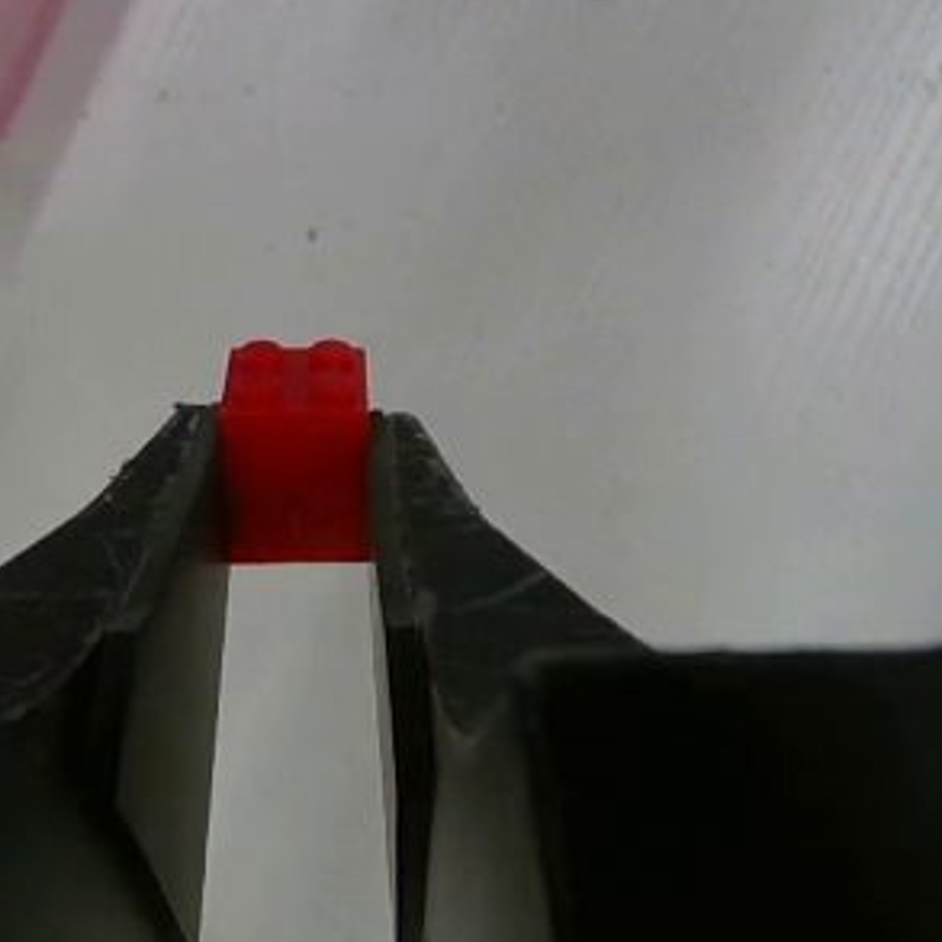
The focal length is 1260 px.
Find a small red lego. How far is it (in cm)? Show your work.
Position in the image: (294, 409)
Opposite edges: (294, 348), (294, 561)
Size in pixels = 561 - 348 = 213 px
Real size: about 2.3 cm
Depth = focal length * real size / size in pixels = 1260 * 2.3 / 213 = 13.6 cm
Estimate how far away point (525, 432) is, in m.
0.31
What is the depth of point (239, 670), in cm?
10.5
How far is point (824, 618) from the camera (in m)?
0.31
